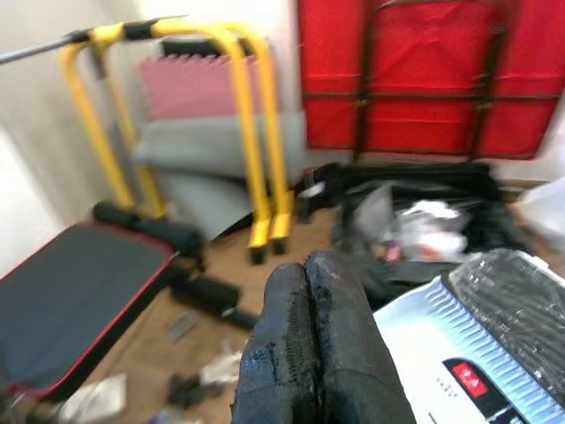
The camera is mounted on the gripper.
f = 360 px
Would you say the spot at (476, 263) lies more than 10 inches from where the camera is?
yes
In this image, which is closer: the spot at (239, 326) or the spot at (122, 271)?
the spot at (122, 271)
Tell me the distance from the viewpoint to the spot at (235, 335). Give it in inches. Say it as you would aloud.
forty-one inches
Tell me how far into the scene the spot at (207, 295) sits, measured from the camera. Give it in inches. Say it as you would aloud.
thirty-four inches
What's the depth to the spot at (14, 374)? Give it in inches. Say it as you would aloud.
twenty inches
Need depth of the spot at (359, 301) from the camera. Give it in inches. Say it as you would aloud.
three inches
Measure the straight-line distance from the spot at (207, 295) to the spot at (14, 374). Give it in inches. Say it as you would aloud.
sixteen inches
